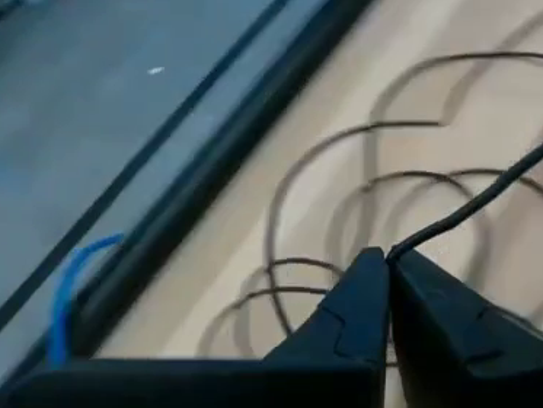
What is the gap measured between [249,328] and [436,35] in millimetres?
200

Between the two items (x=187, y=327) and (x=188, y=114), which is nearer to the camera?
(x=187, y=327)

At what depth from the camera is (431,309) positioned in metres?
0.070

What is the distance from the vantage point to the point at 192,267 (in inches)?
10.10

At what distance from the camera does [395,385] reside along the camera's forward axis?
0.184 m

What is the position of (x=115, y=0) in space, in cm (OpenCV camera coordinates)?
(-72.4, -96.0, 231.2)

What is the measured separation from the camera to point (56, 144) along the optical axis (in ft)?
6.126

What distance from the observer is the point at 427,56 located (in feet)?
0.878

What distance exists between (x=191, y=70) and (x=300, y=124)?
63.31 inches

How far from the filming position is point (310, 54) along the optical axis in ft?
0.945

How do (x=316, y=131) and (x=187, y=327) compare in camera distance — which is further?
(x=316, y=131)

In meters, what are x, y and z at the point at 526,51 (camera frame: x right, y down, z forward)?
(0.141, -0.084, 0.241)

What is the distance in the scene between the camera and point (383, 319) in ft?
0.224

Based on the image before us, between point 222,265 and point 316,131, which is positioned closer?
point 222,265

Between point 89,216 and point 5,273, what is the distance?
12.12 inches

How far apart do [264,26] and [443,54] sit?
5.294 feet

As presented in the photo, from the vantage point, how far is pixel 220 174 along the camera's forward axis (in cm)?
27.3

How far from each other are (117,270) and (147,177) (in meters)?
1.371

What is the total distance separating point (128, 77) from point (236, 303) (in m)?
1.850

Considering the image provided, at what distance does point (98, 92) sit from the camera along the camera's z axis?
1950mm

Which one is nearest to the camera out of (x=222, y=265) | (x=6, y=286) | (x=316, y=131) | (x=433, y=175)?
(x=433, y=175)

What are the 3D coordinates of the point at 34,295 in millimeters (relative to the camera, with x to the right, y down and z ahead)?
(-688, 267, 1491)

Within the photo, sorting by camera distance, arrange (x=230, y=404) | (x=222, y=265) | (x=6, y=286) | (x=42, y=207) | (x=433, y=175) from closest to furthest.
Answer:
(x=230, y=404)
(x=433, y=175)
(x=222, y=265)
(x=6, y=286)
(x=42, y=207)
